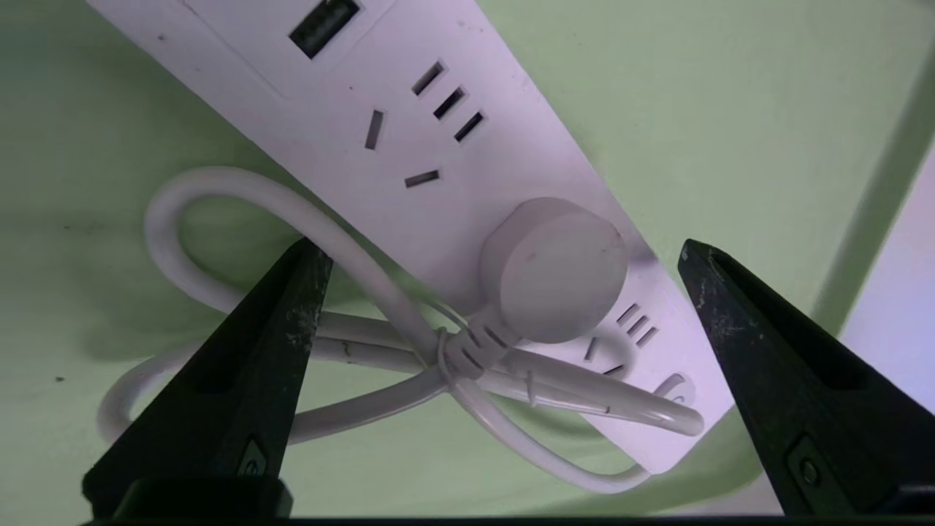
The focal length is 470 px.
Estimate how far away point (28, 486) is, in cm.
11.9
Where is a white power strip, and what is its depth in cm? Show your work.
Position in the image: (404, 117)
Edge pixels: (375, 244), (522, 69)
Size in pixels = √((522 - 375)² + (244 - 69)²) = 229 px
Real size ≈ 4.5 cm
Depth = focal length · real size / size in pixels = 470 · 4.5 / 229 = 9.2 cm
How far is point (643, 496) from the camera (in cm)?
22.3
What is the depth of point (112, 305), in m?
0.110
